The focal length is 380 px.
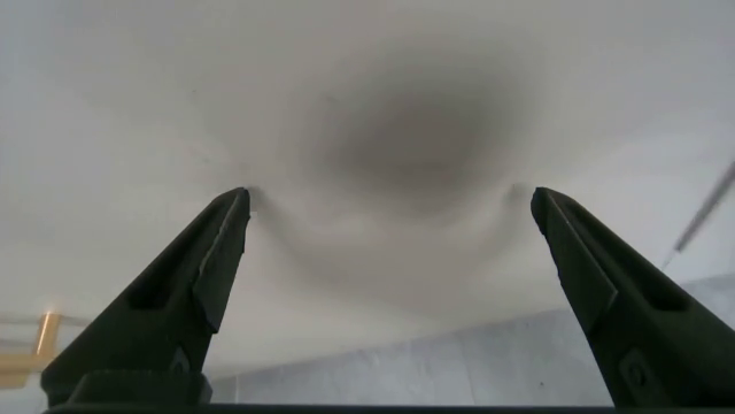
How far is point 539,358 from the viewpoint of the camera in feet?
2.024

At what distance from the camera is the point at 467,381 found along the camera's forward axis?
661 mm

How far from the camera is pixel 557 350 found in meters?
0.607

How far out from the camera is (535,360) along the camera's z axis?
618mm

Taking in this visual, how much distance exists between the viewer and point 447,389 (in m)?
0.672

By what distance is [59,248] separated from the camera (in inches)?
6.38

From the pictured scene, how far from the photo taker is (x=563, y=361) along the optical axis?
0.598 m
